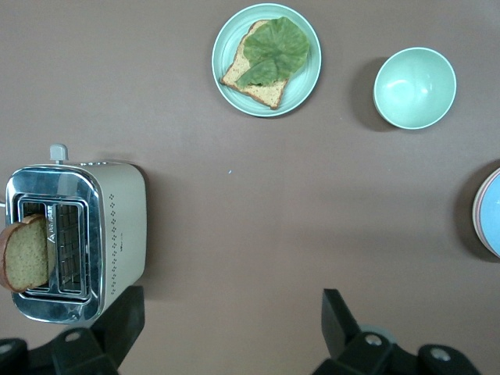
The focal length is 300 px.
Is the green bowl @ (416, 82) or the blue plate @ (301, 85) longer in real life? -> the blue plate
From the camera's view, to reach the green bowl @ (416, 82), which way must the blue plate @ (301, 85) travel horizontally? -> right
